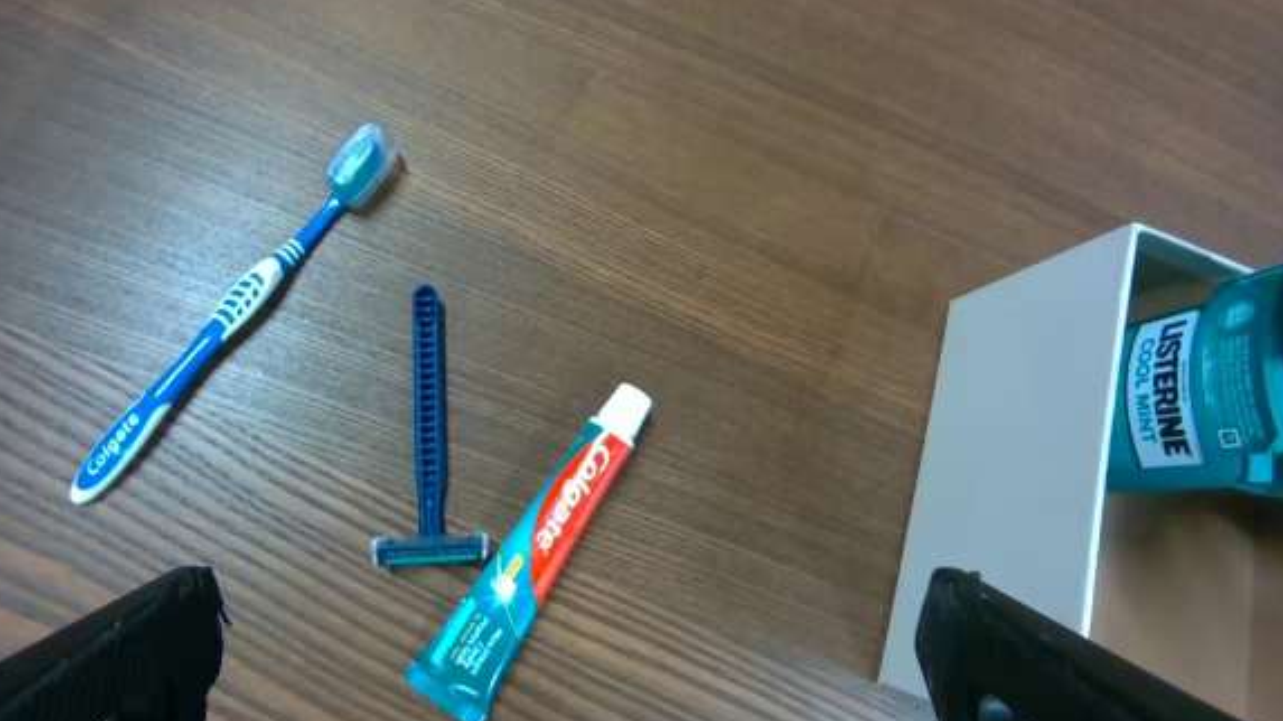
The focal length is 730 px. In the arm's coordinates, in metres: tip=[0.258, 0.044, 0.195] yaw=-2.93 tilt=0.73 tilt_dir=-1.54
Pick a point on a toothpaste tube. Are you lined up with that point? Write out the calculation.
Toothpaste tube: at (527, 558)
Where the gripper would land if it went straight down: (488, 560)
Gap right in the image ~ 0.015 m
Gap up in the image ~ 0.001 m
Image right, in the arm's axes = (cos(yaw), sin(yaw)) = (cos(-2.93), sin(-2.93)) = (-0.978, -0.210)
Image up, in the arm's axes = (-sin(yaw), cos(yaw)) = (0.210, -0.978)
Move = gap right * image right + gap up * image up = 0.015 * (-0.978, -0.210) + 0.001 * (0.210, -0.978) = (-0.014, -0.004) m
New position = tip + move = (0.258, 0.044) + (-0.014, -0.004) = (0.244, 0.040) m
Length of the move = sqrt((-0.014)**2 + (-0.004)**2) = 0.015 m
Lined up (within 0.02 m)? 0.015 < 0.02, so yes
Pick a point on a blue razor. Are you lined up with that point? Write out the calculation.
Blue razor: at (426, 435)
Where the gripper would land if it went straight down: (488, 560)
Gap right in the image ~ -0.027 m
Gap up in the image ~ 0.049 m
Image right, in the arm's axes = (cos(yaw), sin(yaw)) = (cos(-2.93), sin(-2.93)) = (-0.978, -0.210)
Image up, in the arm's axes = (-sin(yaw), cos(yaw)) = (0.210, -0.978)
Move = gap right * image right + gap up * image up = -0.027 * (-0.978, -0.210) + 0.049 * (0.210, -0.978) = (0.037, -0.042) m
New position = tip + move = (0.258, 0.044) + (0.037, -0.042) = (0.295, 0.002) m
Length of the move = sqrt(0.037**2 + (-0.042)**2) = 0.056 m
Lined up (within 0.02 m)? 0.056 >= 0.02, so no
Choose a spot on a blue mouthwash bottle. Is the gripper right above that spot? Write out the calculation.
Blue mouthwash bottle: at (1212, 379)
Where the gripper would land if it went straight down: (488, 560)
Gap right in the image ~ 0.236 m
Gap up in the image ~ 0.063 m
Image right, in the arm's axes = (cos(yaw), sin(yaw)) = (cos(-2.93), sin(-2.93)) = (-0.978, -0.210)
Image up, in the arm's axes = (-sin(yaw), cos(yaw)) = (0.210, -0.978)
Move = gap right * image right + gap up * image up = 0.236 * (-0.978, -0.210) + 0.063 * (0.210, -0.978) = (-0.218, -0.111) m
New position = tip + move = (0.258, 0.044) + (-0.218, -0.111) = (0.040, -0.067) m
Length of the move = sqrt((-0.218)**2 + (-0.111)**2) = 0.245 m
Lined up (within 0.02 m)? 0.245 >= 0.02, so no
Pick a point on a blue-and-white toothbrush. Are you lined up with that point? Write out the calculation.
Blue-and-white toothbrush: at (225, 310)
Where the gripper would land if it went straight down: (488, 560)
Gap right in the image ~ -0.108 m
Gap up in the image ~ 0.095 m
Image right, in the arm's axes = (cos(yaw), sin(yaw)) = (cos(-2.93), sin(-2.93)) = (-0.978, -0.210)
Image up, in the arm's axes = (-sin(yaw), cos(yaw)) = (0.210, -0.978)
Move = gap right * image right + gap up * image up = -0.108 * (-0.978, -0.210) + 0.095 * (0.210, -0.978) = (0.126, -0.070) m
New position = tip + move = (0.258, 0.044) + (0.126, -0.070) = (0.384, -0.026) m
Length of the move = sqrt(0.126**2 + (-0.070)**2) = 0.144 m
Lined up (within 0.02 m)? 0.144 >= 0.02, so no
